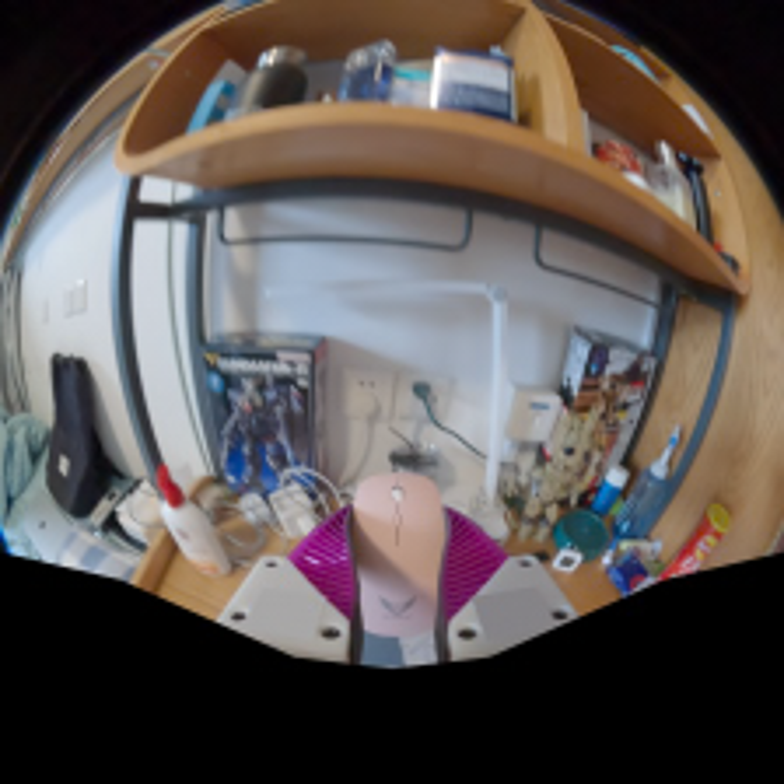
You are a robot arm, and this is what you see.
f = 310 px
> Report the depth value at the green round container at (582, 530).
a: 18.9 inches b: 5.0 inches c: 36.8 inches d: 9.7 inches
a
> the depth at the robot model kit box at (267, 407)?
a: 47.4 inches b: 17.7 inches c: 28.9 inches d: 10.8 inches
b
